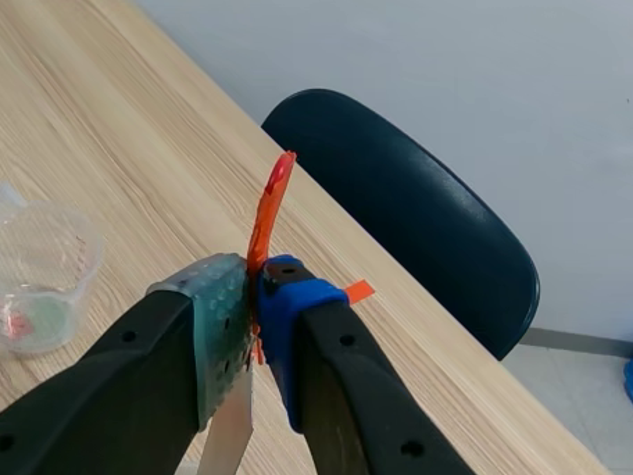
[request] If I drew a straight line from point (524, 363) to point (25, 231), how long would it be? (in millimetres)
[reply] roughly 1628 millimetres
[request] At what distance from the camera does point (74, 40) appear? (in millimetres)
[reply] roughly 739 millimetres
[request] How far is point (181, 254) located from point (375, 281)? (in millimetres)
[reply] roughly 215 millimetres
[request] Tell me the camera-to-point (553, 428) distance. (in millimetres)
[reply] roughly 546 millimetres
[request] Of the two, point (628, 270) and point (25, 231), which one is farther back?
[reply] point (628, 270)
